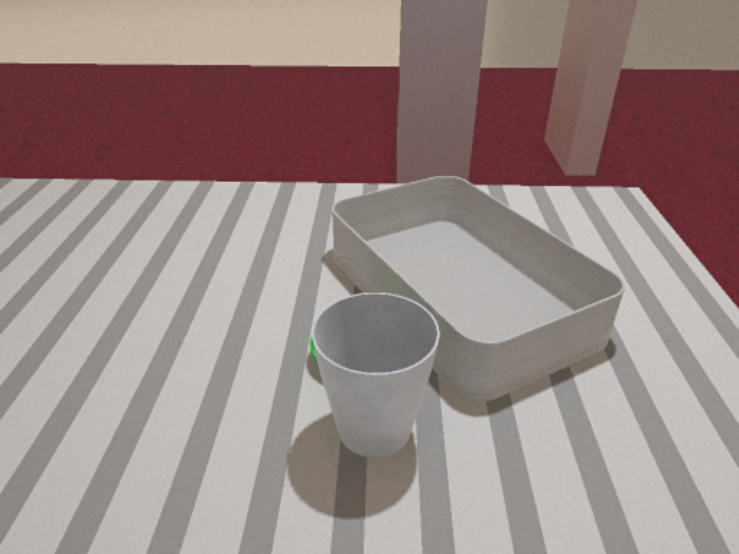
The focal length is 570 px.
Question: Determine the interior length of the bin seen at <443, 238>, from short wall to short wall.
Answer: about 274mm

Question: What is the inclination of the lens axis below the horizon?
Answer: about 34°

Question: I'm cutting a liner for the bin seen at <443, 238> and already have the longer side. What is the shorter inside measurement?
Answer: about 172mm

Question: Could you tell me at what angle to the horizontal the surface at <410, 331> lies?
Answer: about 82°

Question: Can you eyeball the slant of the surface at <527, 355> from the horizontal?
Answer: about 90°

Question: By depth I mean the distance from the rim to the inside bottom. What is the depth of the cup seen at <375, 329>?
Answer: about 98mm

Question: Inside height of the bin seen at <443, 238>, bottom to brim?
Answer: about 62mm

